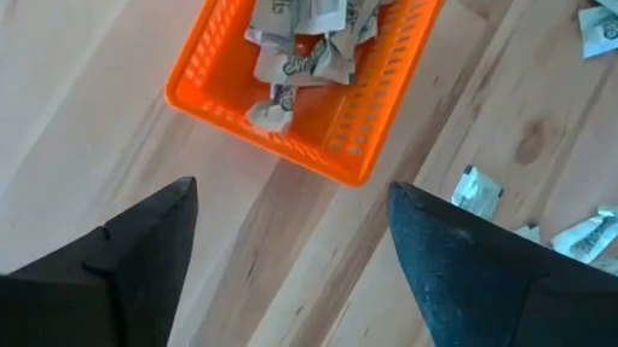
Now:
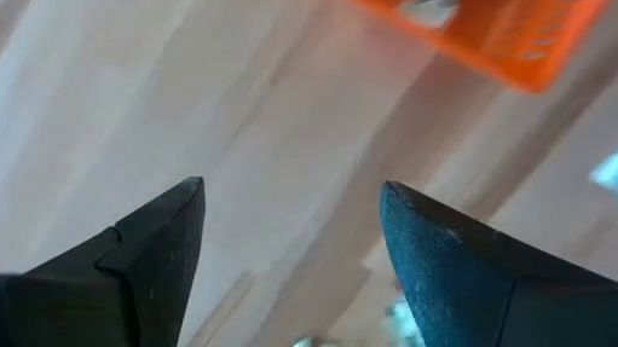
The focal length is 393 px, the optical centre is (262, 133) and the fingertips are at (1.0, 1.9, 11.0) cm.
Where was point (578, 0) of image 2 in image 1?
[382, 95]
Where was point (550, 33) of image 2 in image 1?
[366, 128]
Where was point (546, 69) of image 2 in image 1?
[365, 161]
